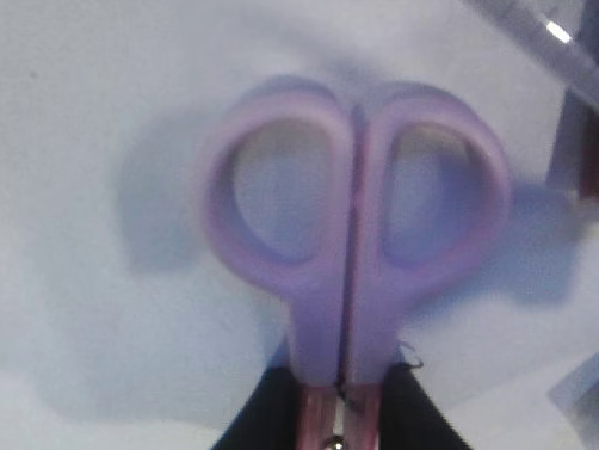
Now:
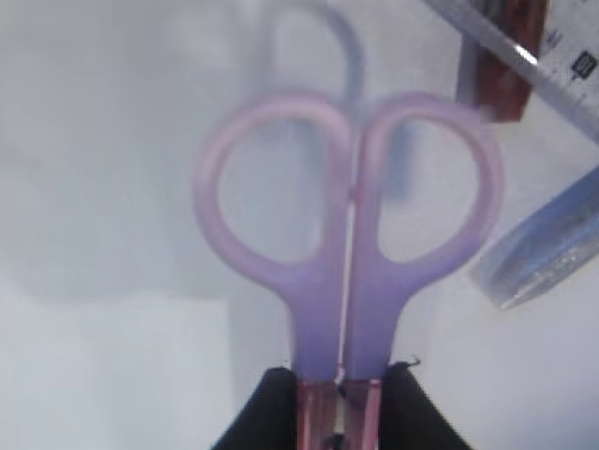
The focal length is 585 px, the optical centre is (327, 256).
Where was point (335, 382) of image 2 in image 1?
moved
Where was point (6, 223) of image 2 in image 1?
out of view
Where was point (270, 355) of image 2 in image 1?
out of view
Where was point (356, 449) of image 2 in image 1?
moved
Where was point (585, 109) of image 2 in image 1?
out of view
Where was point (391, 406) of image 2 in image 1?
on the gripper
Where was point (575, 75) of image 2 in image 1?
out of view
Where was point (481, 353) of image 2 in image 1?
out of view
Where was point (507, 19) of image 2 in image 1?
out of view
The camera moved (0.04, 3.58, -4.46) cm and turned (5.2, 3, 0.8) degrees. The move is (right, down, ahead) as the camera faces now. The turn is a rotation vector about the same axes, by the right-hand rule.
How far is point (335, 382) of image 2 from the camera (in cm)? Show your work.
In image 1: it moved, so can't triangulate
Estimated depth: about 11.5 cm
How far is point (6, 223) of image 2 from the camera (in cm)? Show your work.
In image 1: out of view, so can't triangulate
Estimated depth: about 14.9 cm
